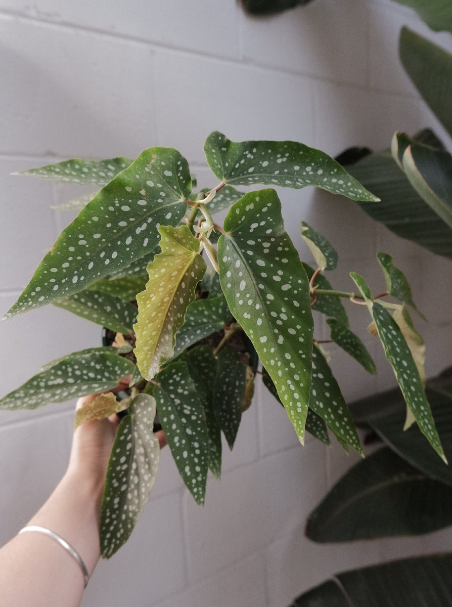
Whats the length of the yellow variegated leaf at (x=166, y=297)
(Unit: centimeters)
9.6 centimeters
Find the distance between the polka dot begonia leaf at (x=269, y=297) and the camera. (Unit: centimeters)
32.0 centimeters
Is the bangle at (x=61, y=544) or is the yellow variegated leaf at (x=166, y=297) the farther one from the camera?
the bangle
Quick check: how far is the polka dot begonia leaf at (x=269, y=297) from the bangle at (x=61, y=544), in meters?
0.300 meters
